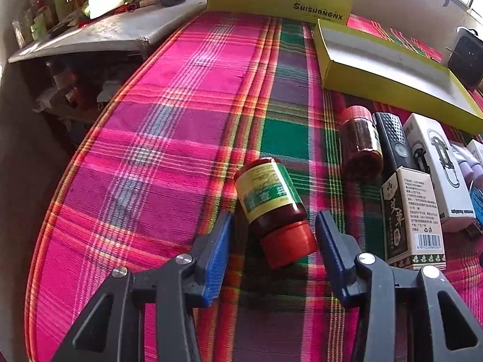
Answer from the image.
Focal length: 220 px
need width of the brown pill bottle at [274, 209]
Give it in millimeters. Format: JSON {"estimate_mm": 28}
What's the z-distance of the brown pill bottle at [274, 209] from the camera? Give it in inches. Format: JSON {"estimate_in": 4.1}
